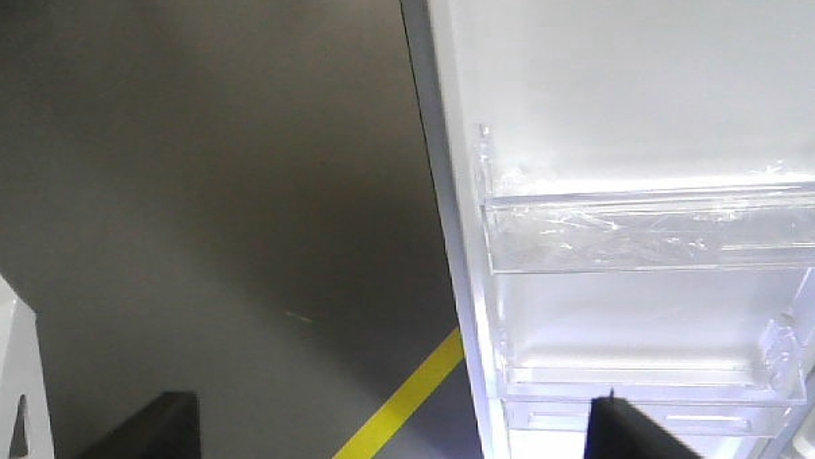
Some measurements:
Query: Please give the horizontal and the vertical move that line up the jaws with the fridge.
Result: 6.4 inches right, 0.1 inches up
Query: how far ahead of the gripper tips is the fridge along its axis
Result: 14.4 inches
